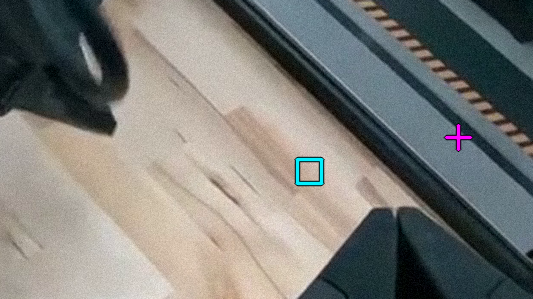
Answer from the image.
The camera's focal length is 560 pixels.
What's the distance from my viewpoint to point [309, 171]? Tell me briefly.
The depth is 47.0cm.
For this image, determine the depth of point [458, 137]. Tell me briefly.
Somewhere near 197.3cm.
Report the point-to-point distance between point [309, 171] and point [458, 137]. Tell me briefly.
Best guess: 164.7cm.
